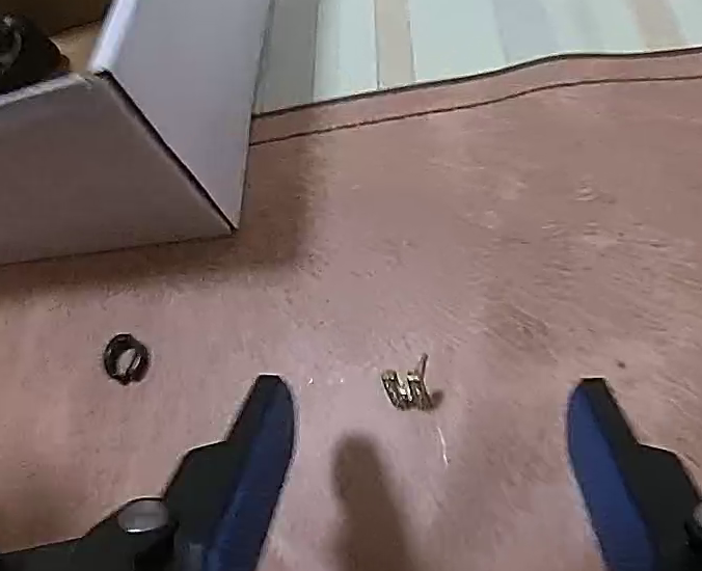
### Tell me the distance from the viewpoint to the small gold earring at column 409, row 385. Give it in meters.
0.15

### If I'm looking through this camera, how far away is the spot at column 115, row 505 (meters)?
0.16

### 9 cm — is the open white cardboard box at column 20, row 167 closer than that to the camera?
no

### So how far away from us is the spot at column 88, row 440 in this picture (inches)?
7

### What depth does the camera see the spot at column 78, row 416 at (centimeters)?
17

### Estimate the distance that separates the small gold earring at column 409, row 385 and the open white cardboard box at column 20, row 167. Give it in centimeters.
11

